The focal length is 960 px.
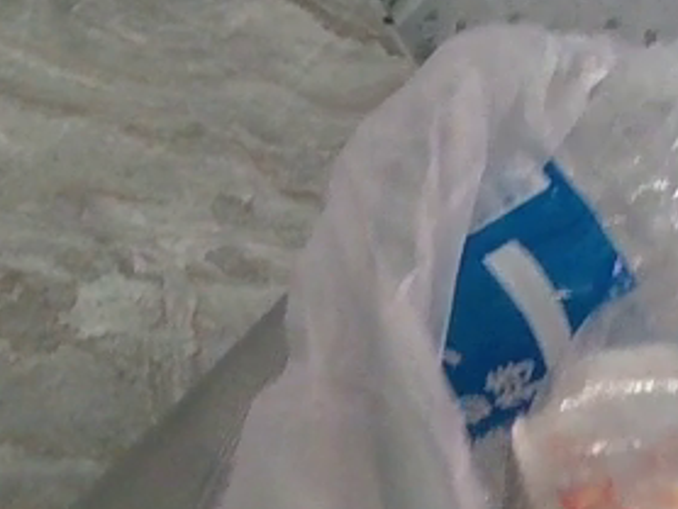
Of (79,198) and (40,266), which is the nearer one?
(40,266)

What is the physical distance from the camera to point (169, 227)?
518mm

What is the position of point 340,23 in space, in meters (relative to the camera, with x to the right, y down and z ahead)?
(0.001, -0.178, 0.733)

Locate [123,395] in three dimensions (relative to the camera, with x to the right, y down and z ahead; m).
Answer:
(-0.100, 0.065, 0.446)

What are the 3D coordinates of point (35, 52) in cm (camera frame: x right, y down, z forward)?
(-16.7, -11.1, 52.6)

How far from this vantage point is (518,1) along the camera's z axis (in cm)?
78.3

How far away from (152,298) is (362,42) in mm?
332

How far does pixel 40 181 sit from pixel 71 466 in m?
0.149

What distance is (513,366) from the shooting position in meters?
0.227

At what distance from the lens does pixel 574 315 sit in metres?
0.224

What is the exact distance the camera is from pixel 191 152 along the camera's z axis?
0.559 m

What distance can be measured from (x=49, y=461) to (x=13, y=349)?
0.053 meters

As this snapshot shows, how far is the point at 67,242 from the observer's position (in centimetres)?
47.3

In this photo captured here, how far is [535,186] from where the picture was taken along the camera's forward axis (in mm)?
228

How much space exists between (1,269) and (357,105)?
31.8 cm

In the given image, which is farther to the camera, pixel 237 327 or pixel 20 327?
pixel 237 327

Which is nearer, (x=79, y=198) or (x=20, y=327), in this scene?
(x=20, y=327)

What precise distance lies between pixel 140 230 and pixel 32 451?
140mm

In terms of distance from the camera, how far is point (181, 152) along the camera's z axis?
21.83 inches

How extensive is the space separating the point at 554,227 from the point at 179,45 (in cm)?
42.5

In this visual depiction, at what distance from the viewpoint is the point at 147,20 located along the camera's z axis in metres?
0.597
